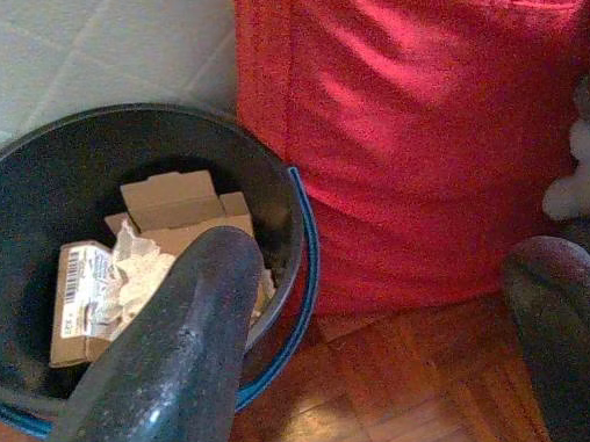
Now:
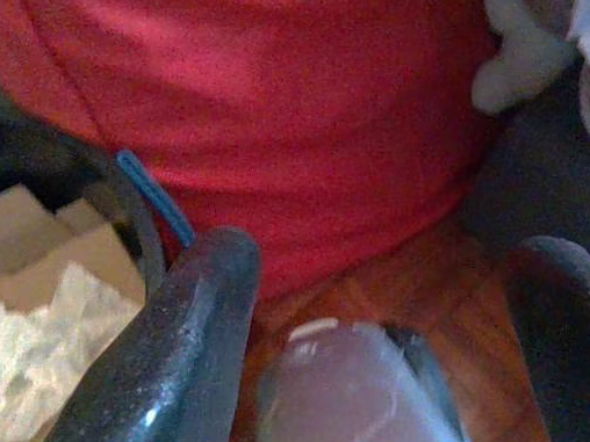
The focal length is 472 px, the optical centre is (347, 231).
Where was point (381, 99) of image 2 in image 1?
[473, 182]
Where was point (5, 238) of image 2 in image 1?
[181, 203]
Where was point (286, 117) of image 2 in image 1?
[405, 176]
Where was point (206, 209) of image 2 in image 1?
[327, 223]
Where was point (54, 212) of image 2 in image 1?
[218, 195]
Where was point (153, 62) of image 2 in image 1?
[342, 118]
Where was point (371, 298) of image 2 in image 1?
[416, 339]
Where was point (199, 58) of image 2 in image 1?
[368, 123]
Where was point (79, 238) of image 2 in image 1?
[228, 219]
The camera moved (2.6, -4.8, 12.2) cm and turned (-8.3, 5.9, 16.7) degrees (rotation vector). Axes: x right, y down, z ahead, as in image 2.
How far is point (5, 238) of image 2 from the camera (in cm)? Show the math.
In image 1: (181, 203)
Lens distortion: small
Without the rotation = (181, 203) rotated by (8.3, -5.9, -16.7) degrees = (111, 191)
Disparity in x = 111 - 5 = 106 px
Pixels from centre = 111 - 347 = -236 px
Depth = (focal length * move right - pixels from centre * move ahead) / disparity = (472 * 2.6 - (-236) * 12.2) / 106 = (1227.2 - (-2879.2)) / 106 = 4106.4 / 106 = 38.7 cm
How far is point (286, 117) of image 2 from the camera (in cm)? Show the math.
In image 1: (405, 176)
Lens distortion: small
Without the rotation = (405, 176) rotated by (8.3, -5.9, -16.7) degrees = (329, 99)
Disparity in x = 329 - 286 = 43 px
Pixels from centre = 329 - 347 = -18 px
Depth = (focal length * move right - pixels from centre * move ahead) / disparity = (472 * 2.6 - (-18) * 12.2) / 43 = (1227.2 - (-219.6)) / 43 = 1446.8 / 43 = 33.6 cm
